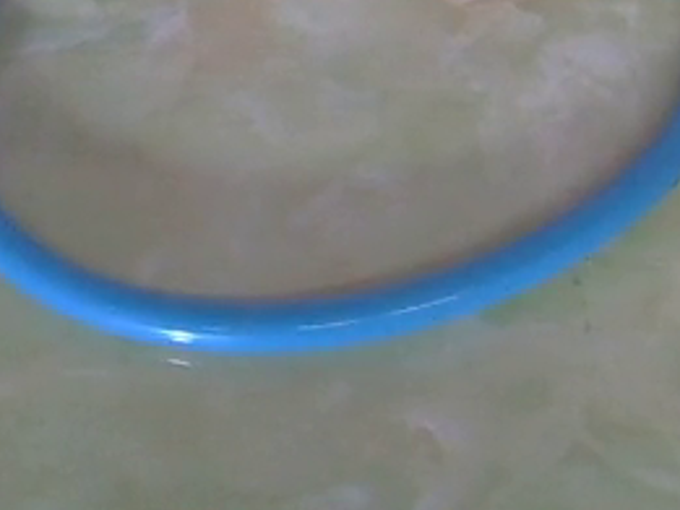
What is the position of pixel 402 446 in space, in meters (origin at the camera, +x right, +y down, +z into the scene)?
(0.010, 0.031, 0.178)

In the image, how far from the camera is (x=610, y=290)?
198 millimetres

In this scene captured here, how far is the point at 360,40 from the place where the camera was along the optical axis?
23.0 centimetres

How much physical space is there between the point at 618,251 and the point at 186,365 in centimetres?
8.5

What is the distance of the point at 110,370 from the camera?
182 mm

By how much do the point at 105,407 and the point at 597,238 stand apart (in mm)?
94

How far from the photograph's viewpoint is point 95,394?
7.06 inches

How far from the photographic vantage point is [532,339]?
0.191m

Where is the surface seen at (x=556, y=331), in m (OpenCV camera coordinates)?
(0.038, 0.013, 0.192)

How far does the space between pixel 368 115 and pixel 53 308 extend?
0.254ft

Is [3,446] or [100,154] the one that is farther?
[100,154]

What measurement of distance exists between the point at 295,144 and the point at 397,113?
23mm

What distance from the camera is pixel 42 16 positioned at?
0.751 ft

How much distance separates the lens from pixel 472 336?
0.190m

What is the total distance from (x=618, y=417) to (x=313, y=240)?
62 millimetres

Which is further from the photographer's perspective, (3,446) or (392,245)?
(392,245)

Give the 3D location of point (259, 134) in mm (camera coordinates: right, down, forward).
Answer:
(-17, -25, 213)

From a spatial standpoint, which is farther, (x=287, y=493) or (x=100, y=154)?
(x=100, y=154)

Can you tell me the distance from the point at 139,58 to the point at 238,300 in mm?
67

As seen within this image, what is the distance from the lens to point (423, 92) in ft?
0.729

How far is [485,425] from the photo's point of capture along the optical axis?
18.1cm
